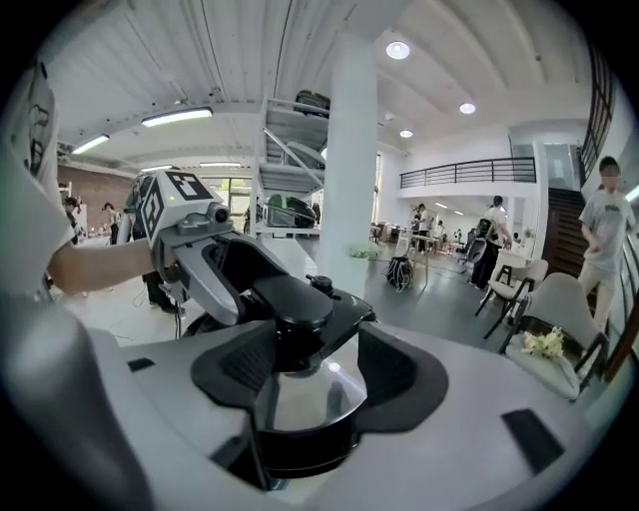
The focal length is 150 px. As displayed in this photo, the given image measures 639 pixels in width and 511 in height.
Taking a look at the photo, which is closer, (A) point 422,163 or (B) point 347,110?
(B) point 347,110

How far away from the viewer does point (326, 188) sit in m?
0.897

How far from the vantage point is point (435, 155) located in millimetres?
4571

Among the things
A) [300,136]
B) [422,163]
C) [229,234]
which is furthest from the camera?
[422,163]

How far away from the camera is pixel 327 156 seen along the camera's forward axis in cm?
87.8

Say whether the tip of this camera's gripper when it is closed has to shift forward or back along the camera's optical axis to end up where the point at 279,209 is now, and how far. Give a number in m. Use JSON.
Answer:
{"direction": "forward", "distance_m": 0.885}

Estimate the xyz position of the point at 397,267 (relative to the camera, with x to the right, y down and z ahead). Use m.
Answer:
(1.091, 0.252, 1.915)

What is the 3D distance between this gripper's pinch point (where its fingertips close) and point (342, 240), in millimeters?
774

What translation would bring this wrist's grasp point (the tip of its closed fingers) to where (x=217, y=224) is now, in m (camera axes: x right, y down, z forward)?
(-0.115, -0.084, 0.056)

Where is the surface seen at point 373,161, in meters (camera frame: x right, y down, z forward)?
(0.331, -0.523, 0.790)

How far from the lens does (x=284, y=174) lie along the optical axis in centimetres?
108.9

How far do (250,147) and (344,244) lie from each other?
427.4 centimetres

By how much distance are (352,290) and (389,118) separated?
248.43 inches

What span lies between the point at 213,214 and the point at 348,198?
759 millimetres

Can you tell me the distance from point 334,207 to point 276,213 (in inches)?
16.94

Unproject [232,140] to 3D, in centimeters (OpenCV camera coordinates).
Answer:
(-213.7, -273.0, 298.4)

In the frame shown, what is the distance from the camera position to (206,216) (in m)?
0.154

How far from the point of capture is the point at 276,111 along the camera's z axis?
2.650ft

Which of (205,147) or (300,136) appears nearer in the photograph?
(300,136)

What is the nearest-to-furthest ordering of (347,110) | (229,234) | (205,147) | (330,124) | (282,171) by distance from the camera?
(229,234)
(347,110)
(330,124)
(282,171)
(205,147)

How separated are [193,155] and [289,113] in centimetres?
452.2

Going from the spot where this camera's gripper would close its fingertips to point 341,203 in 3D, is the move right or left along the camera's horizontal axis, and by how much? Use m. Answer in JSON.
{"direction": "right", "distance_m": 0.140}

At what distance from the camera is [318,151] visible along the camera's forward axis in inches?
57.32

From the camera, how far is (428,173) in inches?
198.36

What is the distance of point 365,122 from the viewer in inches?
28.67

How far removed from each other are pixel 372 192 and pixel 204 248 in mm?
894

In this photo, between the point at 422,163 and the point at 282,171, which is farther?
the point at 422,163
